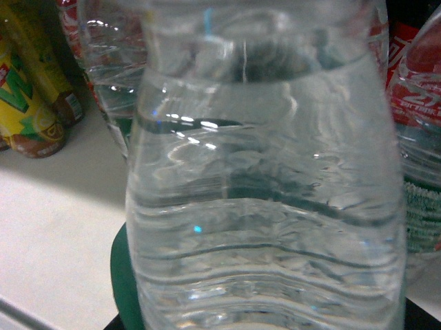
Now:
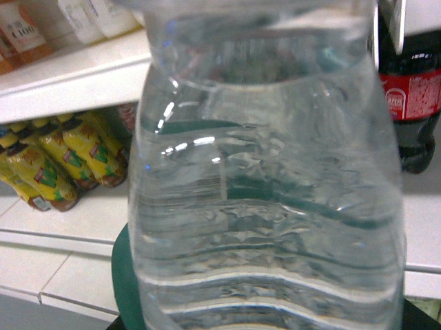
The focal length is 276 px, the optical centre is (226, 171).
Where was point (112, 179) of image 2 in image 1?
[34, 143]
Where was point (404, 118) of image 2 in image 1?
out of view
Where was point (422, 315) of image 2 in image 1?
on the gripper
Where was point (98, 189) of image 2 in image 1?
[8, 154]
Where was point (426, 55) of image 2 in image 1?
out of view
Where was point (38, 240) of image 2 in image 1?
out of view
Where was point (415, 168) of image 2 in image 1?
out of view
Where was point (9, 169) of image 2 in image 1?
out of view
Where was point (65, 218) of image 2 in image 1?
out of view
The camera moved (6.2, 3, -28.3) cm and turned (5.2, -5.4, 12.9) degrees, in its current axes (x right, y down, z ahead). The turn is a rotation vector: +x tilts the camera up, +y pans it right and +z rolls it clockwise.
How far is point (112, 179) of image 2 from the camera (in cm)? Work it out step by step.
Same point in image 1: (34, 143)
Lens distortion: small
Without the rotation = (34, 143) rotated by (-5.2, 5.4, -12.9) degrees = (71, 207)
Shift in x = 71 - 112 = -41 px
Pixels from centre = 71 - 226 = -155 px
Depth = (focal length * move right - pixels from centre * move ahead) / shift = (276 * 6.2 - (-155) * (-28.3)) / (-41) = (1711.2 - 4386.5) / (-41) = -2675.3 / (-41) = 65.3 cm
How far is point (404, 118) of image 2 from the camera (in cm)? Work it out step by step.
Same point in image 1: out of view, so can't triangulate
Estimated depth ≈ 34.7 cm
